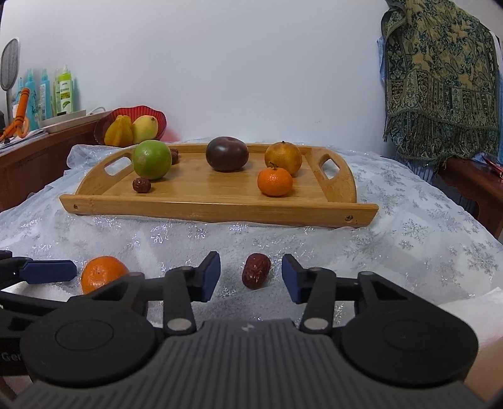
> Horizontally in the photo, is the path from the green apple to the small mandarin to the right or to the left?
(A) right (B) left
A
> The small mandarin is fixed. To meet it, should the red date go farther from the camera or closer to the camera? Select one of those two.
(A) farther (B) closer
A
> Against the red date, is the small mandarin down or up in the picture?
(A) down (B) up
B
> When the dark purple fruit at (227,154) is the comparison point, does the red date sit closer to the camera or farther from it?
(A) closer (B) farther
A
